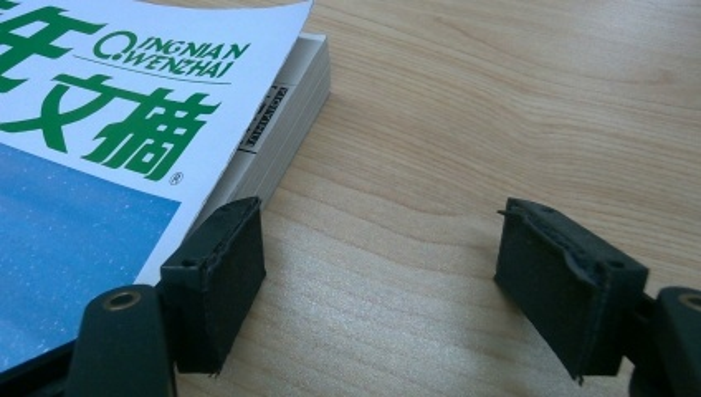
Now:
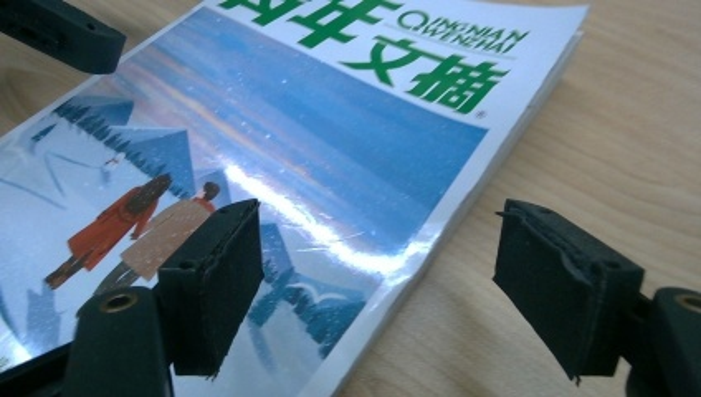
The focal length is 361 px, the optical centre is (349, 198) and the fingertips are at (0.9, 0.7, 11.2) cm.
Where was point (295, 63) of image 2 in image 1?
out of view
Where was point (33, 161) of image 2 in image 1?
out of view
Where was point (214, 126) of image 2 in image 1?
out of view
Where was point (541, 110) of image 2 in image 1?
[304, 139]
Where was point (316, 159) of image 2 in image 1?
out of view
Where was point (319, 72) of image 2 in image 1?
out of view
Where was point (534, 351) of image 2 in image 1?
out of view
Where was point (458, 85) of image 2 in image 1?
[158, 134]
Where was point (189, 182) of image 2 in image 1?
out of view
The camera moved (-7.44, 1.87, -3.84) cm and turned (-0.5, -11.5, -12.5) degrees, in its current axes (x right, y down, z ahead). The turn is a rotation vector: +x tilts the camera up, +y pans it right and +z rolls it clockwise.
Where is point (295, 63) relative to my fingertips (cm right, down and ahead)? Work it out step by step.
Same point in image 1: out of view, so can't triangulate
Estimated depth: about 17.0 cm
Right of the camera = (x - centre x) * depth / focal length = (295 - 349) * 17.0 / 361 = -2.5 cm
Down from the camera = (y - centre y) * depth / focal length = (63 - 198) * 17.0 / 361 = -6.4 cm
From the fingertips = (right, down, depth) - fingertips = (-2.5, -6.4, 17.0) - (0.9, 0.7, 11.2) = (-3.4, -7.1, 5.8) cm
Would closing now pinch that exact spot? no
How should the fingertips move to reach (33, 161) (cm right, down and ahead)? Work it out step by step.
Same point in image 1: out of view, so can't triangulate
Estimated depth: about 15.1 cm
Right of the camera: about -13.4 cm
Down from the camera: about -1.6 cm
From the fingertips = (right, down, depth) - fingertips = (-13.4, -1.6, 15.1) - (0.9, 0.7, 11.2) = (-14.3, -2.3, 3.9) cm
Would closing now pinch that exact spot? no
